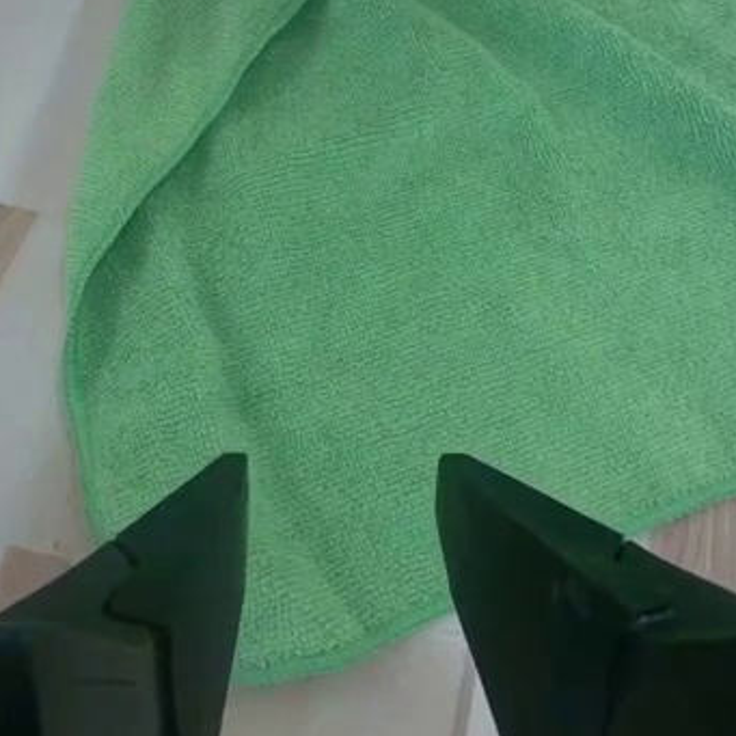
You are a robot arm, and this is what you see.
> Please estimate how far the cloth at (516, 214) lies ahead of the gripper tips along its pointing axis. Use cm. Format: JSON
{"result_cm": 14.0}
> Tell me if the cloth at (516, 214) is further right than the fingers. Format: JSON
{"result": true}
